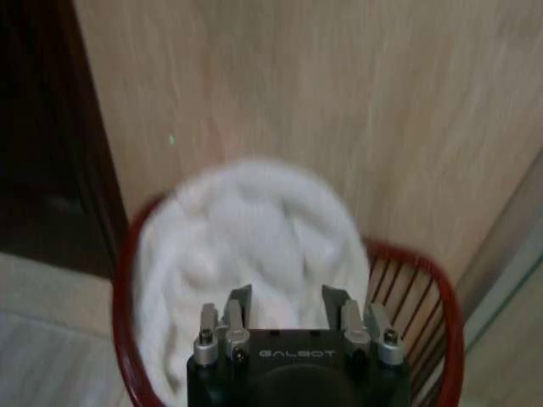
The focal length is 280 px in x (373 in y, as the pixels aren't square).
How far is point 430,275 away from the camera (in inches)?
14.02

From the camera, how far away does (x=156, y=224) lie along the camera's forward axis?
316 millimetres

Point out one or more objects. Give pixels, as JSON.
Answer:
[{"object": "towel", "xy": [246, 229]}]

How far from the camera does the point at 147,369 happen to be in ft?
0.855

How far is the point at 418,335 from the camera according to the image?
0.405 meters

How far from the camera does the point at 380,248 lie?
363mm

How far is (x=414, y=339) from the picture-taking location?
41.3 cm

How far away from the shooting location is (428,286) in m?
0.366
